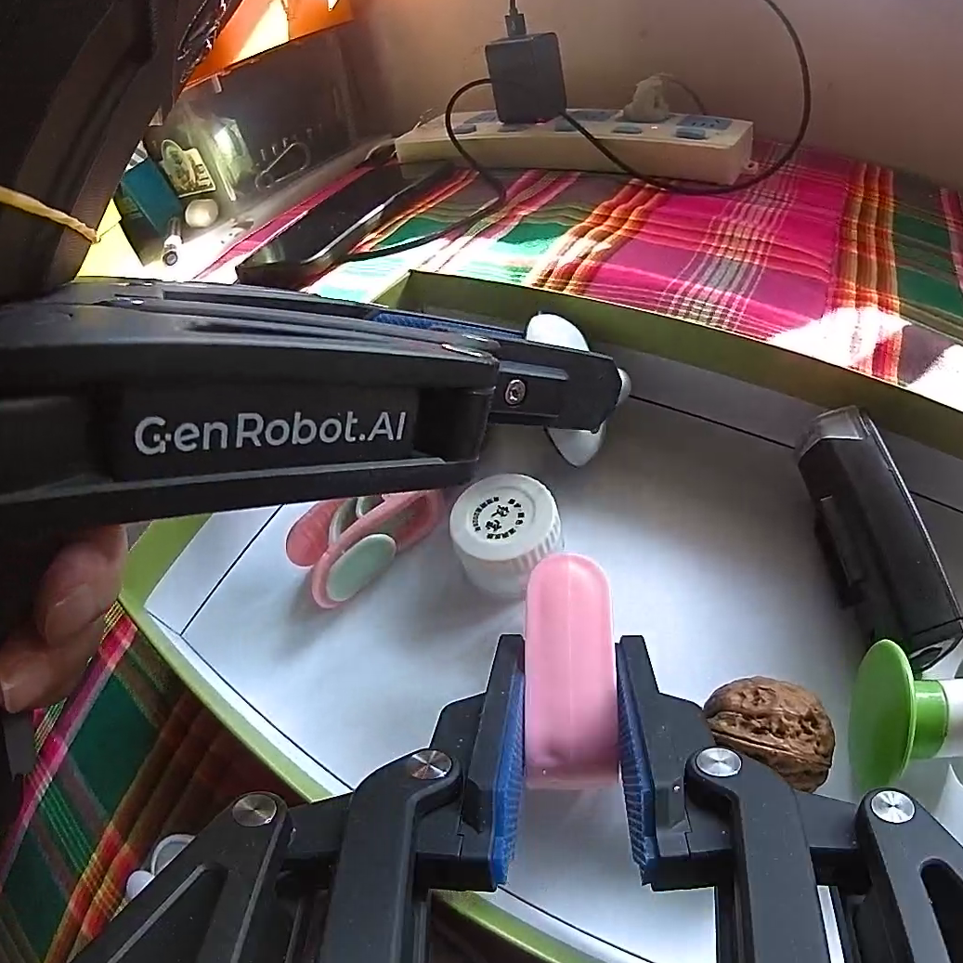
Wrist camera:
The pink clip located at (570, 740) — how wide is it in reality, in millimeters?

Something like 17 mm.

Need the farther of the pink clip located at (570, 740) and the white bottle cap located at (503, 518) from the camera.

I'd go with the white bottle cap.

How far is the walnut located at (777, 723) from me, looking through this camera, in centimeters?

9.7 cm, roughly.

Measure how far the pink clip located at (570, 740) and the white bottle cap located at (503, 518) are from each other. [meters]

About 0.057 m.

